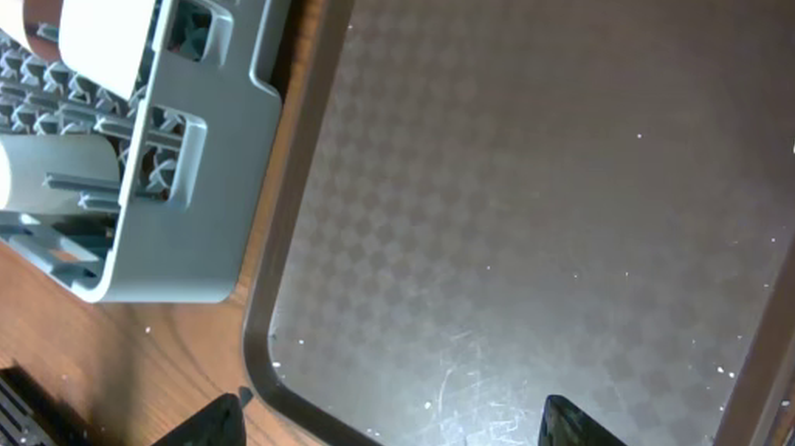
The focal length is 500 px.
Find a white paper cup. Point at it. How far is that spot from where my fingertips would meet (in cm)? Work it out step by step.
Where the fingertips would meet: at (384, 439), depth ≈ 9.5 cm
White paper cup: at (16, 157), depth ≈ 37.7 cm
Ahead = object depth − fingertip depth = 37.7 − 9.5 = 28.2 cm
Right of the fingertips ≈ -28.0 cm
Down from the fingertips ≈ -10.9 cm
Straight-line distance = √(ahead² + right² + down²) = √(28.2² + (-28.0)² + (-10.9)²) = 41.2 cm
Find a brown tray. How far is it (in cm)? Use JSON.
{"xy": [561, 226], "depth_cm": 26.4}
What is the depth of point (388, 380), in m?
0.316
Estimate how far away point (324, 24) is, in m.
0.348
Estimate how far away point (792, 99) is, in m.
0.214
